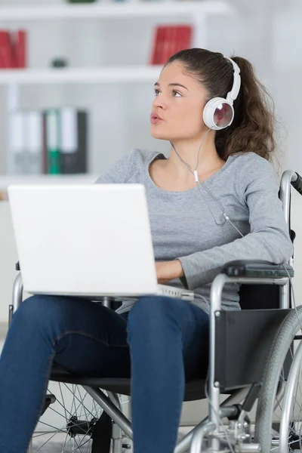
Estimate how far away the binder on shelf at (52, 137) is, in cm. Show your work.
Edges: (51, 109), (54, 174)
Actual span: about 31.5 cm
Apparent span = sqrt((54 - 51)^2 + (174 - 109)^2) = 65 px
Focal length: about 1450 px
Distance from the camera = focal length * actual span / apparent span = 1450 * 31.5 / 65 = 702.7 cm
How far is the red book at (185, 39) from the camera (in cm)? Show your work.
Edges: (184, 25), (186, 49)
Actual span: about 11.5 cm
Apparent span = sqrt((186 - 184)^2 + (49 - 25)^2) = 24 px
Distance from the camera = focal length * actual span / apparent span = 1450 * 11.5 / 24 = 694.8 cm
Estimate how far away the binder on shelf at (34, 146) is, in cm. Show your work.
Edges: (34, 111), (34, 174)
Actual span: about 30.5 cm
Apparent span = 174 - 111 = 63 px
Distance from the camera = focal length * actual span / apparent span = 1450 * 30.5 / 63 = 702.0 cm
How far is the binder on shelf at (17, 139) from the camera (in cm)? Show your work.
Edges: (17, 111), (18, 174)
Actual span: about 30.5 cm
Apparent span = sqrt((18 - 17)^2 + (174 - 111)^2) = 63 px
Distance from the camera = focal length * actual span / apparent span = 1450 * 30.5 / 63 = 702.0 cm
